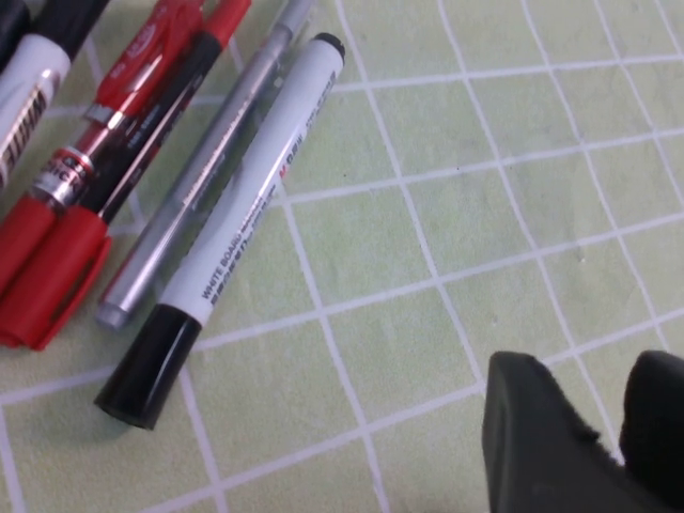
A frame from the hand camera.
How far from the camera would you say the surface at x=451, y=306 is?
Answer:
approx. 22.9 centimetres
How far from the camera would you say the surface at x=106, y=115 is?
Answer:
approx. 18.9 centimetres
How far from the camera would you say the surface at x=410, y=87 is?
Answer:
approx. 25.3 centimetres
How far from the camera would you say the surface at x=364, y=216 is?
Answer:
approx. 22.7 centimetres
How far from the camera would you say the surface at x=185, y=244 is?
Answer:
approx. 19.5 centimetres
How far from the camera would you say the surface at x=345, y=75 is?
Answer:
approx. 24.2 centimetres
